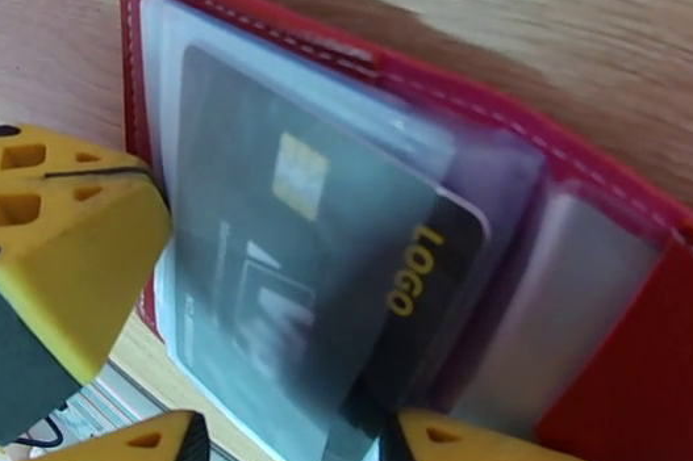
### how far should the hand go to the side and up or down to be in front of the dark credit card located at (295, 271)
[cm] Answer in a sentence.
Slide 0.1 cm left and 2.7 cm up.

### Would the dark credit card located at (295, 271) remain out ahead of the end effector after it moves 3.3 cm forward? Reply YES or NO.
NO

